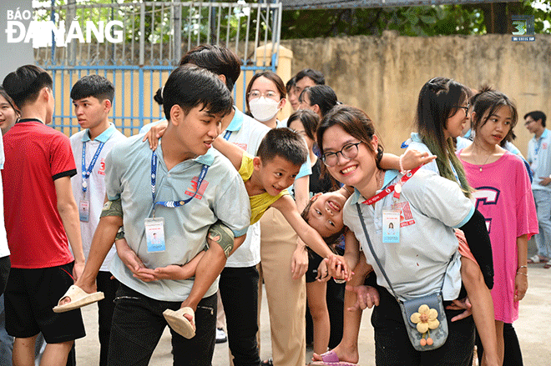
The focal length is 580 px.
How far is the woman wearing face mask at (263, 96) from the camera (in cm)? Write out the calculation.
Edge pixels: (269, 70), (269, 127)
Physical size ≈ 36.1 cm
Size in pixels = 127 − 70 = 57 px
Depth = focal length × physical size ÷ size in pixels = 580 × 36.1 ÷ 57 = 367.3 cm
